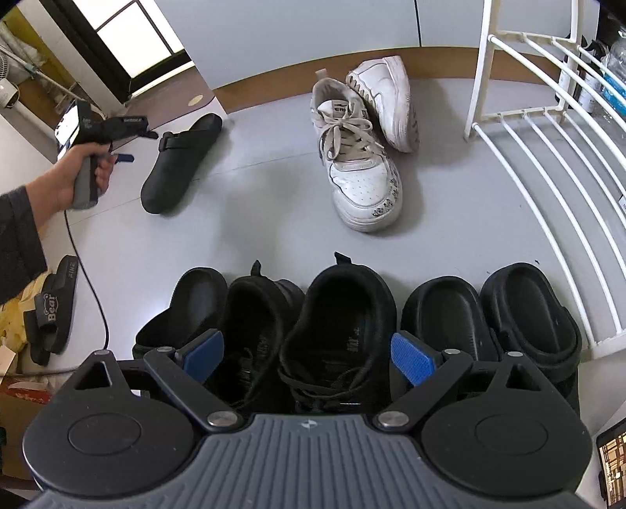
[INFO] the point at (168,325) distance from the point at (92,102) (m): 1.32
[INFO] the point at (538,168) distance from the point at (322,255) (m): 0.38
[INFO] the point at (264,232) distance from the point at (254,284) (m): 0.18
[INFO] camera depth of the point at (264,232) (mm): 474
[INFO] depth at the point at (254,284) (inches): 12
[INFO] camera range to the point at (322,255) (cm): 43
